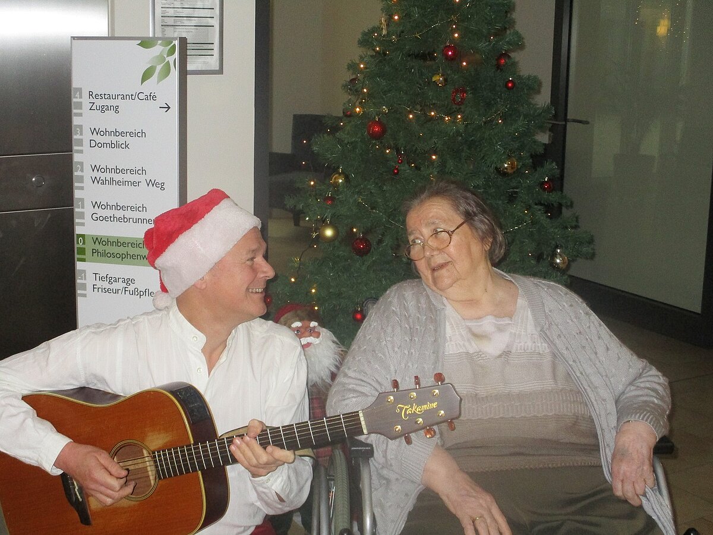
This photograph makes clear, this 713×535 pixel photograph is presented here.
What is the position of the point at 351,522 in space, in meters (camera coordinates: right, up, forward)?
(-0.01, -0.55, 1.62)

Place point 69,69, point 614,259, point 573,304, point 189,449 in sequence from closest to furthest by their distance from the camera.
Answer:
1. point 189,449
2. point 573,304
3. point 69,69
4. point 614,259

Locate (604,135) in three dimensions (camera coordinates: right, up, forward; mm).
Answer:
(1734, 920, 5258)

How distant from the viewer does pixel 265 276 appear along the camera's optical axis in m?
1.75

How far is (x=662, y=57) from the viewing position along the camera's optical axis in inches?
186

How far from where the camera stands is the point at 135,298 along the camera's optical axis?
2.30 metres

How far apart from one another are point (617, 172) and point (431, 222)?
11.7 ft

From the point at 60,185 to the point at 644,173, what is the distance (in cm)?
368

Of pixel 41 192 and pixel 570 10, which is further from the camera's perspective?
pixel 570 10

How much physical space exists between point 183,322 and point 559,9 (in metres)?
4.50

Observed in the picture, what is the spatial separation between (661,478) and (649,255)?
3460 mm

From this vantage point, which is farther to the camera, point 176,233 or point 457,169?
point 457,169

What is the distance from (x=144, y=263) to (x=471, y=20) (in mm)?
1497

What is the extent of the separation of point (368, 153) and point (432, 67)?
42cm

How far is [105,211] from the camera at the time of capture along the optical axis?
7.48ft

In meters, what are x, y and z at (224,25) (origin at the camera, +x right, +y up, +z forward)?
(-0.47, 0.87, 2.70)

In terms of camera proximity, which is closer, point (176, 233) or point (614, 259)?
point (176, 233)

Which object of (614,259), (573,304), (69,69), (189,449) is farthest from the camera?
(614,259)

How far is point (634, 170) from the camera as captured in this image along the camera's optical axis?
503 cm

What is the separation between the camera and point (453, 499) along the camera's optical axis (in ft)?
5.49

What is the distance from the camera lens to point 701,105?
4488 mm

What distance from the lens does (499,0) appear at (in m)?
2.79

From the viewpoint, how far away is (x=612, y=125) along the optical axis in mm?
5180
